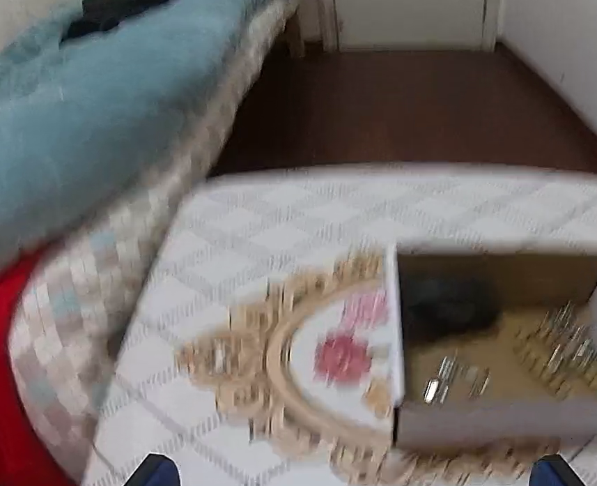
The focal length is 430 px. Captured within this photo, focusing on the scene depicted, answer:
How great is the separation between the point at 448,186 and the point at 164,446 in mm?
380

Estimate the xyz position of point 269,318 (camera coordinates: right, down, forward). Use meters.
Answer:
(-0.025, 0.062, 0.353)

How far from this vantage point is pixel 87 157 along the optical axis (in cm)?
43.3

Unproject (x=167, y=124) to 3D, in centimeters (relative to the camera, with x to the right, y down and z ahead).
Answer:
(-17.9, -16.7, 55.4)

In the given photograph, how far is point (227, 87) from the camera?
794 millimetres

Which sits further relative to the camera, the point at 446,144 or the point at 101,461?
the point at 446,144

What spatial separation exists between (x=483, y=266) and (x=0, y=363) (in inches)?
17.05

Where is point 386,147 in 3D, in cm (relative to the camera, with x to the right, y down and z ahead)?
(28.2, -32.2, 137.4)

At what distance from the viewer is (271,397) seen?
0.980 feet

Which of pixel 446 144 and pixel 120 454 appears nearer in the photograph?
pixel 120 454

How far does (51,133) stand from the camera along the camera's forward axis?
1.360 ft

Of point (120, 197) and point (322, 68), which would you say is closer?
point (120, 197)

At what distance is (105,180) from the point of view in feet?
1.522

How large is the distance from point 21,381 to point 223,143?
0.499 metres

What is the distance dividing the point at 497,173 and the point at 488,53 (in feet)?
6.652

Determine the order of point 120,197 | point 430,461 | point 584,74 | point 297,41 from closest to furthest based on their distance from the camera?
point 430,461 < point 120,197 < point 584,74 < point 297,41

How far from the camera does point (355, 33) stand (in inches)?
83.97

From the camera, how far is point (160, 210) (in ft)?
1.693

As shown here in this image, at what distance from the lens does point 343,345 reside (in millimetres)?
322

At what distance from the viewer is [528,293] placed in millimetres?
301

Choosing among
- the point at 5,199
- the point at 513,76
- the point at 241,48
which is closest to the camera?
the point at 5,199

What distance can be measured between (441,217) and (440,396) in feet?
0.654

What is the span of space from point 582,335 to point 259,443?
0.879ft
